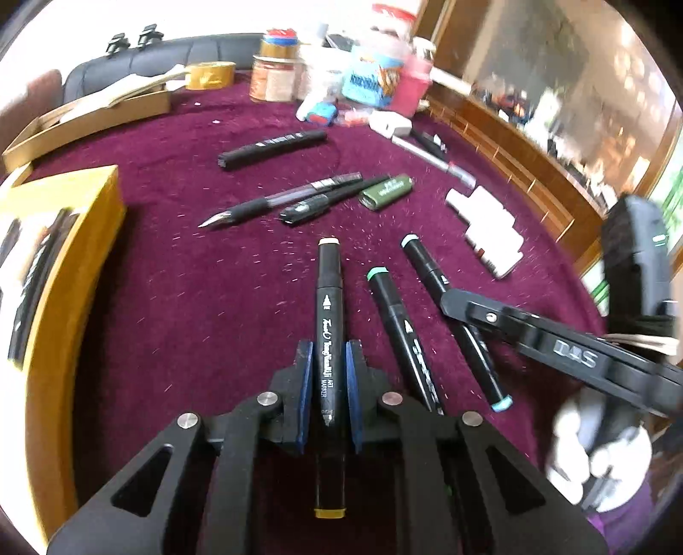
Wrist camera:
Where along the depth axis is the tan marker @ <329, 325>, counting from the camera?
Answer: 12.2 cm
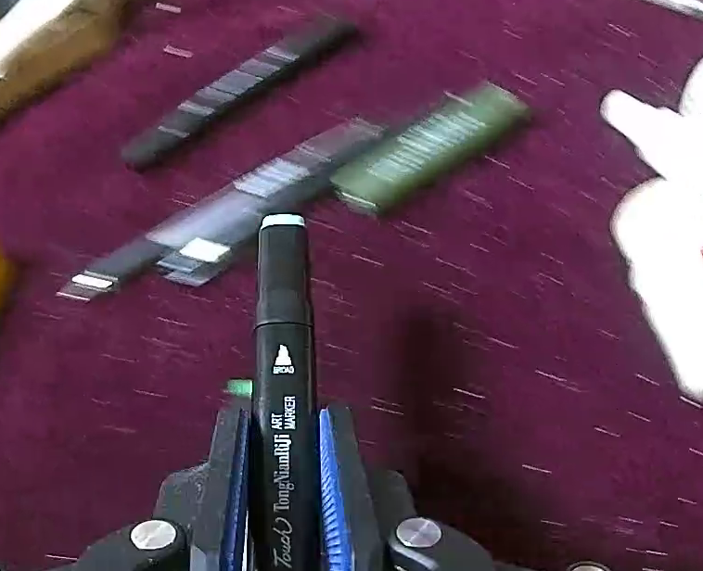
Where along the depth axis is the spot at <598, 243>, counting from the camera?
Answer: 17.9 cm
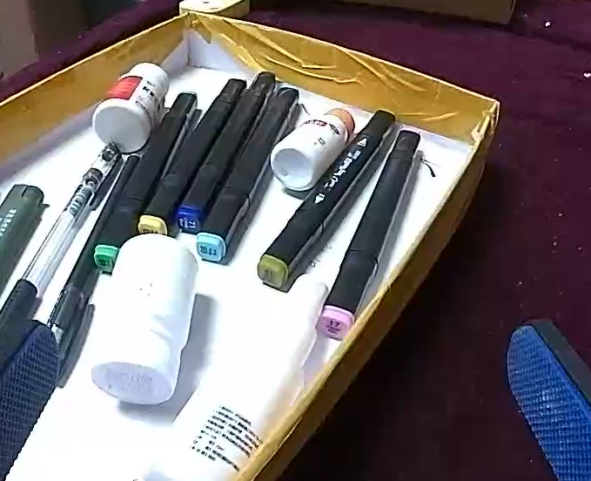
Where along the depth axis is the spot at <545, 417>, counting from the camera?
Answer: 9.4 cm
